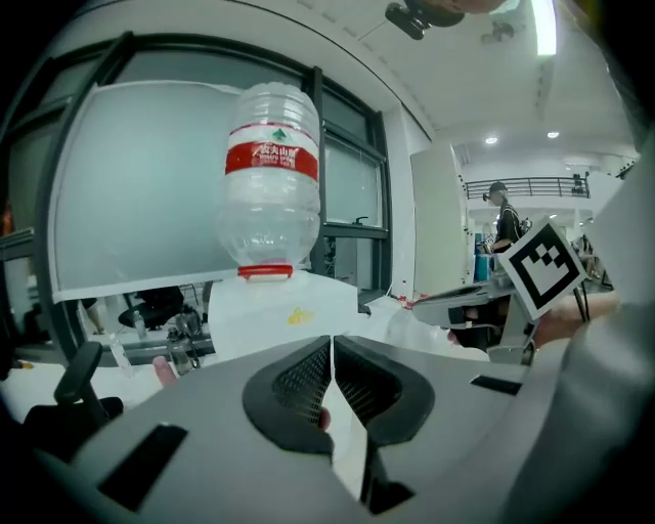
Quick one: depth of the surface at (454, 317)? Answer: It's about 135 mm away.
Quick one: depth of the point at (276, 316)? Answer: It's about 227 mm away.
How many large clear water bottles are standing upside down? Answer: Just one.
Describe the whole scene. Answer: A gripper with black, textured fingers points into a bright room with white walls and dark-framed windows. Ahead of it, a large clear plastic bottle stands upside down on a white surface. On the right there is a black-and-white square marker, and a person in a cap stands in the background near a railing.
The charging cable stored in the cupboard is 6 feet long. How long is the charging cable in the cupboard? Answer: The charging cable is 6 feet long.
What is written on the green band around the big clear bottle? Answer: The band around the bottle is red, not green, and has white Chinese characters on it.
